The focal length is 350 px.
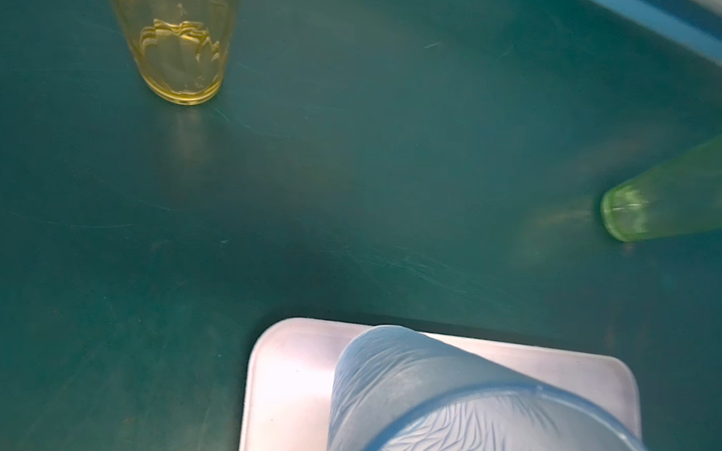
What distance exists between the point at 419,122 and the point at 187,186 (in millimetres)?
213

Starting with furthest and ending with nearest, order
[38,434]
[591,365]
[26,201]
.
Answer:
[591,365] → [26,201] → [38,434]

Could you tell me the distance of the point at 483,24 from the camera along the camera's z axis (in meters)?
0.415

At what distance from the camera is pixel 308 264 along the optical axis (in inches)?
10.34

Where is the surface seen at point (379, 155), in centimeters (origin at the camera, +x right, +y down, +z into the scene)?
(1.4, -5.3, 31.7)

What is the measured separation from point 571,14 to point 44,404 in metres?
0.626

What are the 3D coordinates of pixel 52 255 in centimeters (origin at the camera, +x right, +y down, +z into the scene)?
(-19.3, 1.7, 19.5)

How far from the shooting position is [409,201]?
317 mm

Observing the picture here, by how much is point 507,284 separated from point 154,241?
12.03 inches

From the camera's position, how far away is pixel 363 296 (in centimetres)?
27.5

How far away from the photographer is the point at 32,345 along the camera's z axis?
0.178m

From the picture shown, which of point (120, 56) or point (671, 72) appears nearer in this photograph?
point (120, 56)

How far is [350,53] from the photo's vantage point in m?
0.333

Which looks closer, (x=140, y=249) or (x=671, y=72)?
(x=140, y=249)

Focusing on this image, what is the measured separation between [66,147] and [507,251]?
0.366 meters

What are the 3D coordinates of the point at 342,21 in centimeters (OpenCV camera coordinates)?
(-1.9, -16.6, 33.8)

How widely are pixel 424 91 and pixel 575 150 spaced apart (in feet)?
0.642

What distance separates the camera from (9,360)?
171 mm

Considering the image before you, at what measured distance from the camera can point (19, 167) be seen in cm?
20.2

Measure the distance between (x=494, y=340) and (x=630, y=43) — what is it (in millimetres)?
430

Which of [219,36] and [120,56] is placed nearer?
[219,36]

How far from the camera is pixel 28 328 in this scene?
0.179 metres

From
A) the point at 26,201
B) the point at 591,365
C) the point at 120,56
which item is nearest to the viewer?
the point at 26,201
